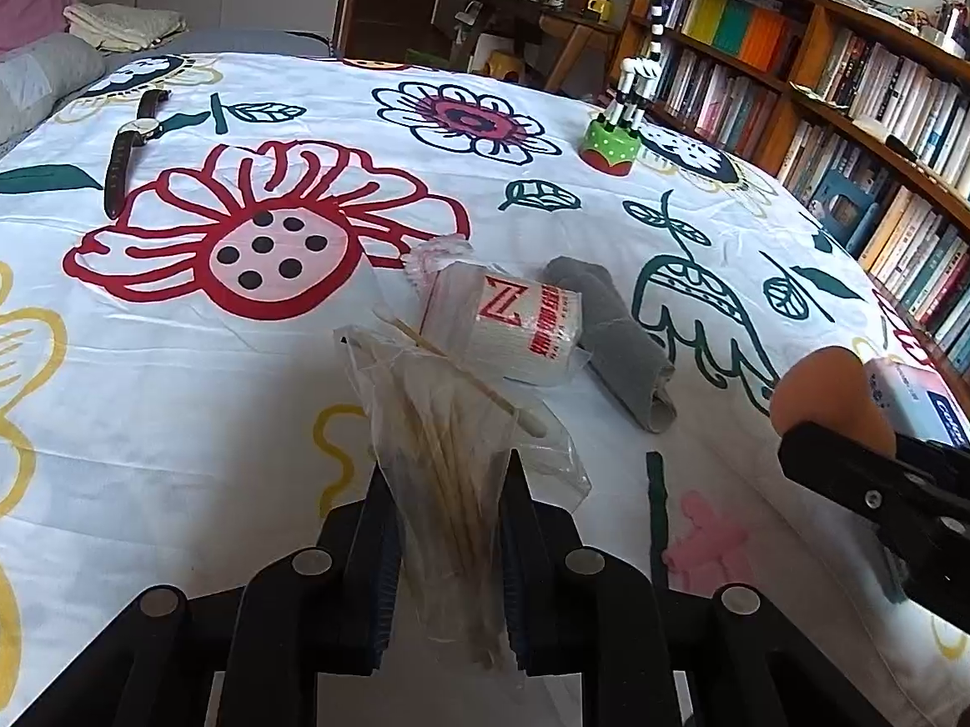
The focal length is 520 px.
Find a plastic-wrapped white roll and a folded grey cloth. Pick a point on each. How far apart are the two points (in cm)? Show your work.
Plastic-wrapped white roll: pixel (517, 328), depth ≈ 17.7 cm
Folded grey cloth: pixel (617, 344), depth ≈ 20.2 cm
Gap across the image ≈ 4.5 cm
Depth gap = 20.2 − 17.7 = 2.5 cm
Distance = √(gap across the image² + depth gap²) = √(4.5² + 2.5²) = 5.1 cm
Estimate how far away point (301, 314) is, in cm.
19.9
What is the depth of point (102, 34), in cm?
143.1
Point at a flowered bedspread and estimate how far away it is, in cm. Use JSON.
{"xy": [33, 378], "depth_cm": 14.4}
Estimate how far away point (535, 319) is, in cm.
17.8
